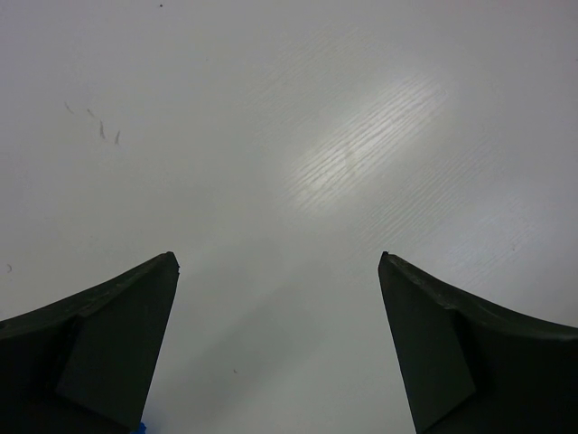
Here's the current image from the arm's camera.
Can you tell how far the spot at (227,380) is from the camera?
352 mm
What distance separates the spot at (321,44) from the camera?
359 mm
what depth is the spot at (351,235) at
357 mm
What distance separates the spot at (483,135) from the camera?
362 mm
What's the distance from my viewpoint to the spot at (305,342)?
354 mm
